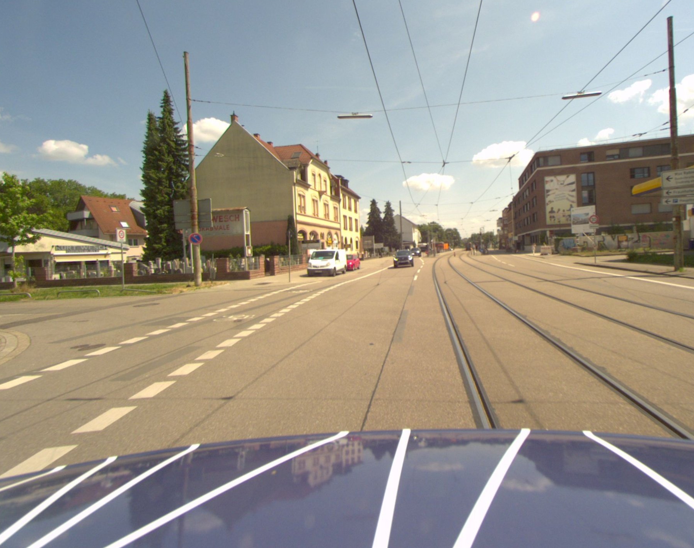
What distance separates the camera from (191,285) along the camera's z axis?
21.6 m

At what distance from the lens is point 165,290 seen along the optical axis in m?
19.4

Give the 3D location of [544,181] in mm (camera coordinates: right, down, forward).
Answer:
(33973, -15803, 54833)

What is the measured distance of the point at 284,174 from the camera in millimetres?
38127

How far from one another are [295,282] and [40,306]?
10543 mm

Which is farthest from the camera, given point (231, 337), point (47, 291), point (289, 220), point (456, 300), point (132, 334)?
point (289, 220)

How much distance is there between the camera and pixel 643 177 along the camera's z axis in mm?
48298

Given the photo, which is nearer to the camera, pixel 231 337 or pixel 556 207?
pixel 231 337

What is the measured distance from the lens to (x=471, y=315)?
8.35 m

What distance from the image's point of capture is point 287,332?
7832 mm

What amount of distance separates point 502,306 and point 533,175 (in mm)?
62053

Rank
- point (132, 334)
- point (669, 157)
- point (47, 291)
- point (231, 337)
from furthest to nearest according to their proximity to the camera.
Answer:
point (669, 157) → point (47, 291) → point (132, 334) → point (231, 337)

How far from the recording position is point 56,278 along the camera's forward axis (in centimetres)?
3002

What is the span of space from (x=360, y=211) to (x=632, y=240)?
42984mm

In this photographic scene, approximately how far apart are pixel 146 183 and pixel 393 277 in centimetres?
3190

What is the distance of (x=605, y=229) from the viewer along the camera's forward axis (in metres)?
51.5

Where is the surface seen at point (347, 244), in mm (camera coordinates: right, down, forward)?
(508, -4076, 48907)

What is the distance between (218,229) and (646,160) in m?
62.3

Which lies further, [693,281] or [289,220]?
[289,220]

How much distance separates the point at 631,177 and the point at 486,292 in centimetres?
5741

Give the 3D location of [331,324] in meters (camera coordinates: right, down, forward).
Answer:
(-0.28, 1.14, 8.41)

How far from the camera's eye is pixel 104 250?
32281mm
